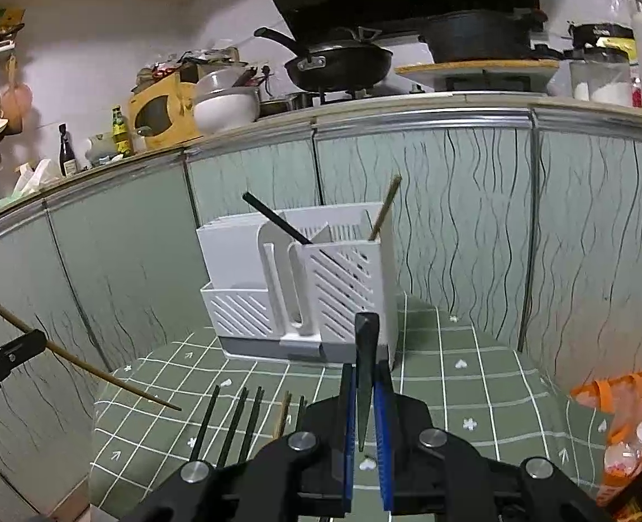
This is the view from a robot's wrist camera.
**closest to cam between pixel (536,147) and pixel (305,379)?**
pixel (305,379)

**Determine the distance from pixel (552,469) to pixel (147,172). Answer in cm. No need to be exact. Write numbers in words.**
one hundred centimetres

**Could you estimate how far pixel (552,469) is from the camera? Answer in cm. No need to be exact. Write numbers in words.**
five centimetres

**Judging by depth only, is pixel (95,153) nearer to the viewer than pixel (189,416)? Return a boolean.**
false

